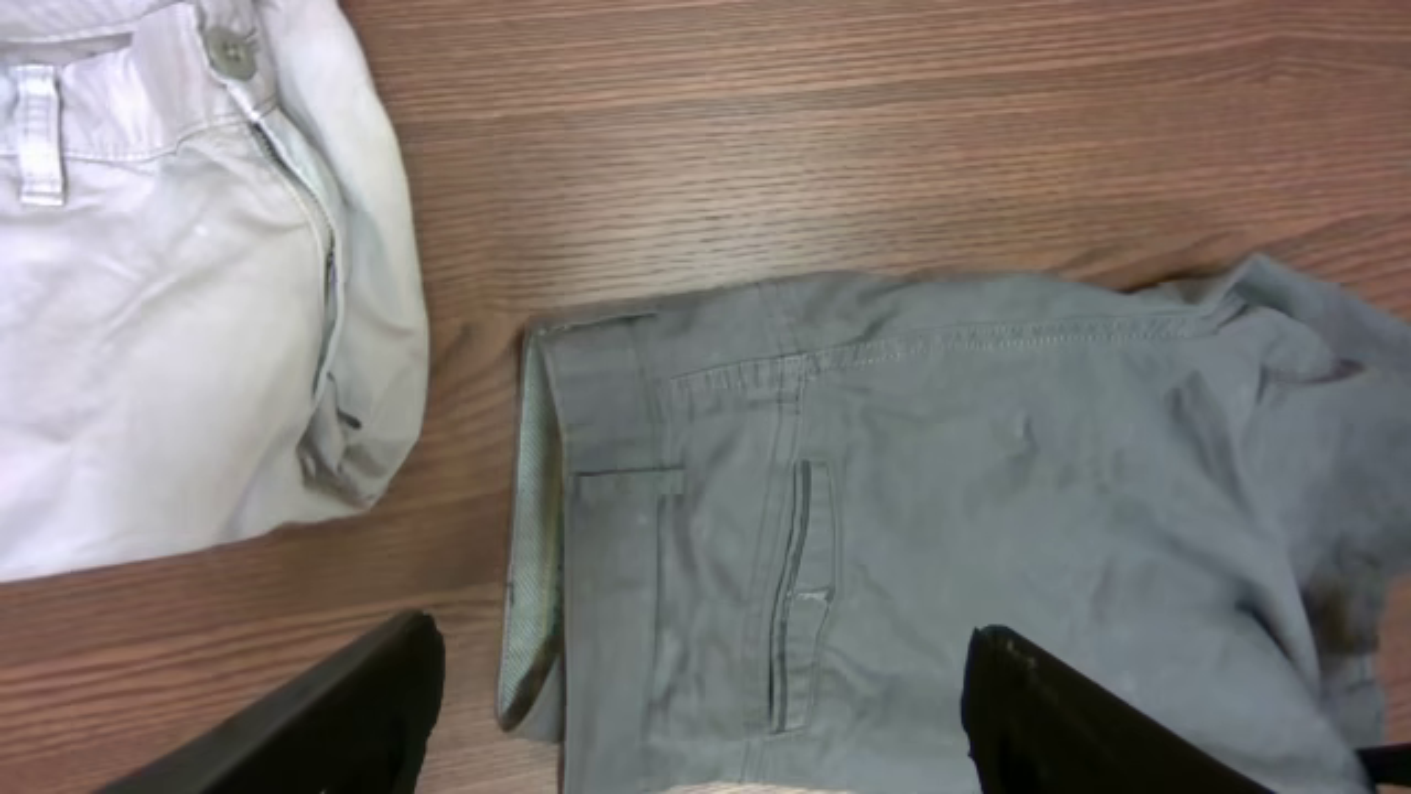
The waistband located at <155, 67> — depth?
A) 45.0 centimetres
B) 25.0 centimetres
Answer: B
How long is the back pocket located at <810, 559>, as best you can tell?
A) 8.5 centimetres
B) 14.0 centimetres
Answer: B
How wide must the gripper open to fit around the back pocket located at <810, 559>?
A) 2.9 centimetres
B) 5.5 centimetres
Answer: A
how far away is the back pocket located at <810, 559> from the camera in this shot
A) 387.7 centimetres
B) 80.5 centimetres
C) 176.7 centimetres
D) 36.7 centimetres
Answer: D
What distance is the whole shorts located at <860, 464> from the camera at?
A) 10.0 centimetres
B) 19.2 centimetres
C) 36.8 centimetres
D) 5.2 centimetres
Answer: C
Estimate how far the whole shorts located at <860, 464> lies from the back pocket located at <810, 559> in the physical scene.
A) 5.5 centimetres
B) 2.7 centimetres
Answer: A
